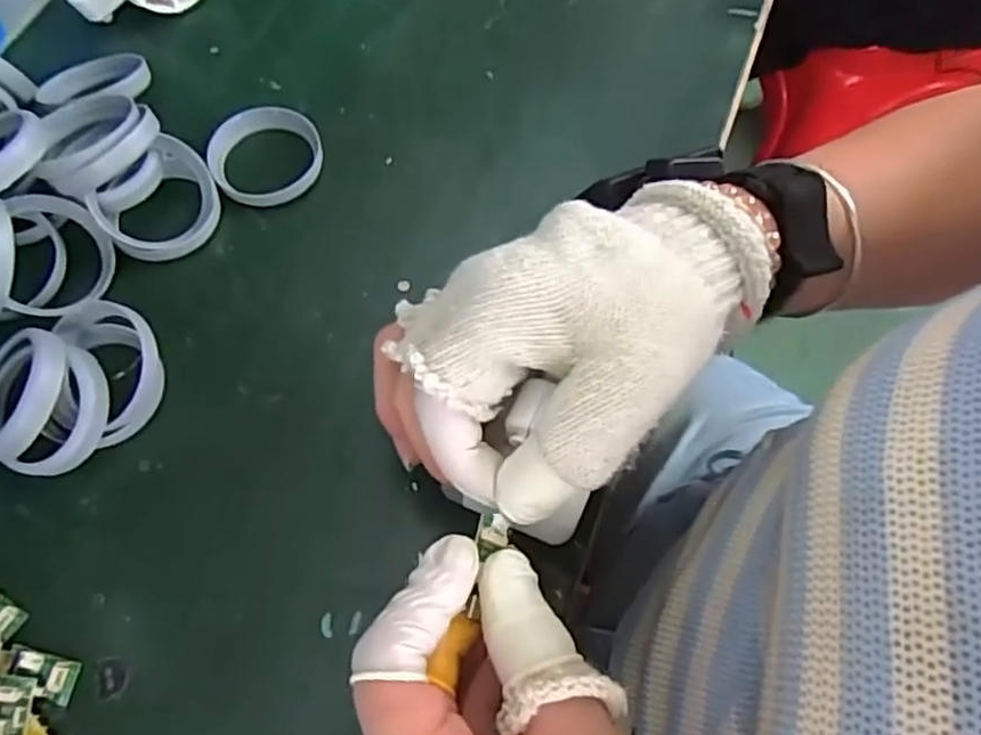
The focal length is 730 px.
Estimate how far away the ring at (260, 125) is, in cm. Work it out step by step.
Endpoints: (205, 157), (324, 157)
Physical size ≈ 6.3 cm
Apparent size = 324 - 205 = 119 px
Depth = focal length * physical size / apparent size = 730 * 6.3 / 119 = 38.6 cm
